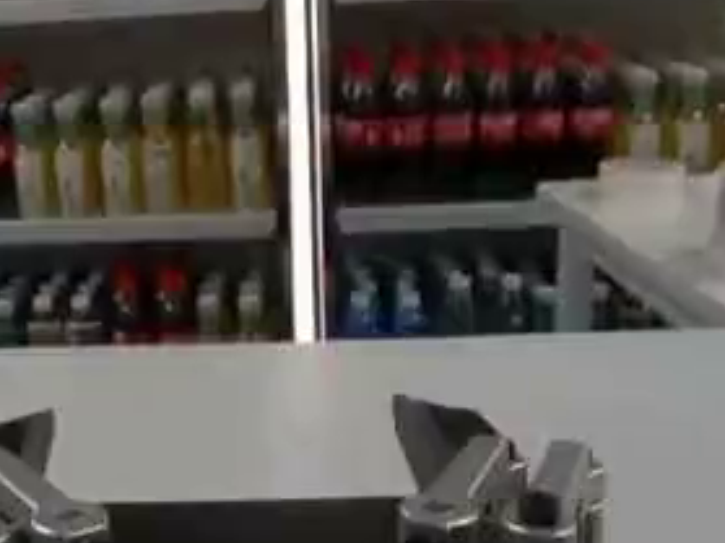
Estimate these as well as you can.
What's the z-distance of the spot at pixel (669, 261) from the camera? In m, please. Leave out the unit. 0.9
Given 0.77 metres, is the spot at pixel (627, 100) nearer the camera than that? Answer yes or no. No
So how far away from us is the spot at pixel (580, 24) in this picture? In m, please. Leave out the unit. 1.7
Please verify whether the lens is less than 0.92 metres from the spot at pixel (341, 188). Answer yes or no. No
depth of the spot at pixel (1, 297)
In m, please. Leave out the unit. 1.4
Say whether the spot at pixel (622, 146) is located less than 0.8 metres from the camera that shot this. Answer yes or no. No
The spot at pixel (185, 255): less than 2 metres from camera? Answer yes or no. Yes
